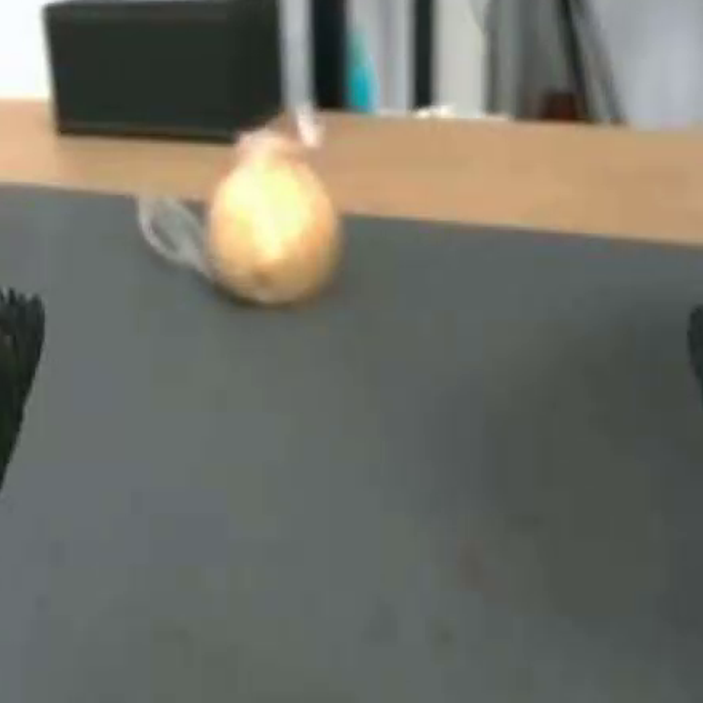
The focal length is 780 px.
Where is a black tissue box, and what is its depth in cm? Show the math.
Location: (189, 64)
Edge pixels: (50, 68), (280, 62)
Span in the image = sqrt((280 - 50)^2 + (68 - 62)^2) = 230 px
Real span: about 22.2 cm
Depth = focal length * real span / span in the image = 780 * 22.2 / 230 = 75.3 cm
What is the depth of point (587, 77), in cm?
276.2
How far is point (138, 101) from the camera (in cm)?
73.5
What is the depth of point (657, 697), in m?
0.23
